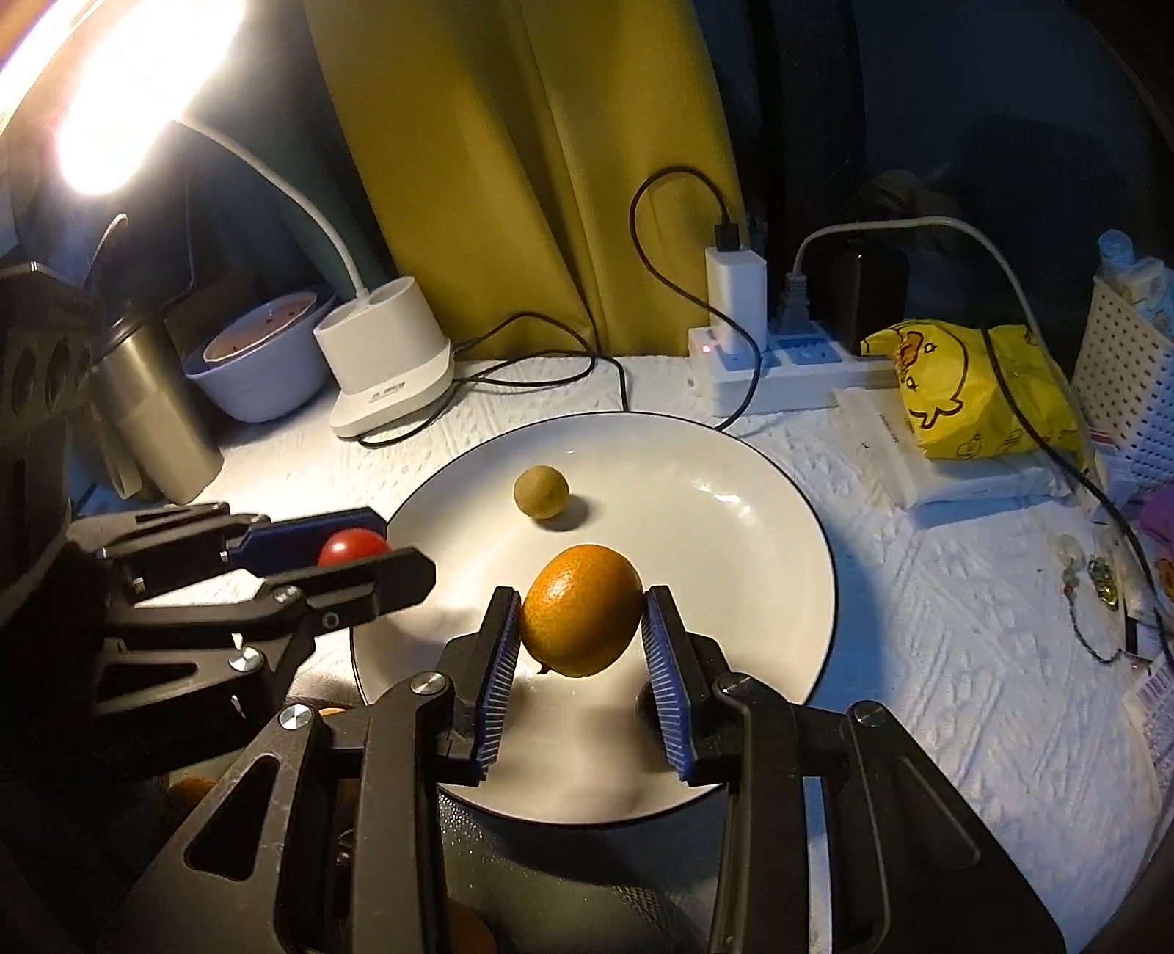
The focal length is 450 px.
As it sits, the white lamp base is 2 centimeters tall.
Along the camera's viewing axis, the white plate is 16 centimeters out.
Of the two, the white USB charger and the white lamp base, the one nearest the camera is the white USB charger.
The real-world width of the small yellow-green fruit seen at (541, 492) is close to 2 centimeters.
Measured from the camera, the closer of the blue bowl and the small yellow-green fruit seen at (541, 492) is the small yellow-green fruit.
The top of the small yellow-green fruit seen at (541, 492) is 3 centimeters above the table.
